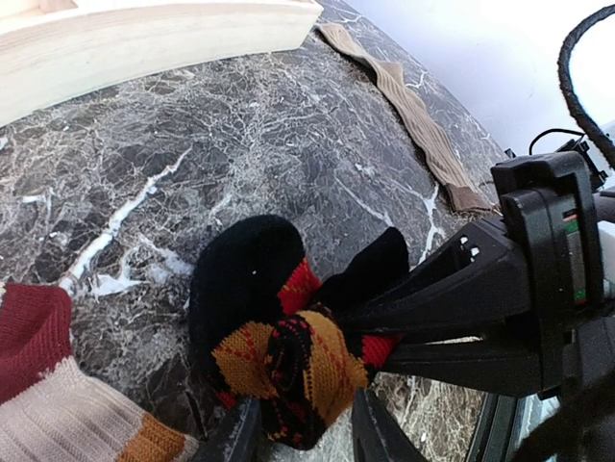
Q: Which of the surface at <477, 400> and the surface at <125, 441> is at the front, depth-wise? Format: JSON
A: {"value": "surface at <125, 441>"}
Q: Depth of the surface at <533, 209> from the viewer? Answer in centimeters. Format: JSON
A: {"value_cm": 7.3}
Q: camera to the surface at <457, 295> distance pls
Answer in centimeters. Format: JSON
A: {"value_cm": 9.3}
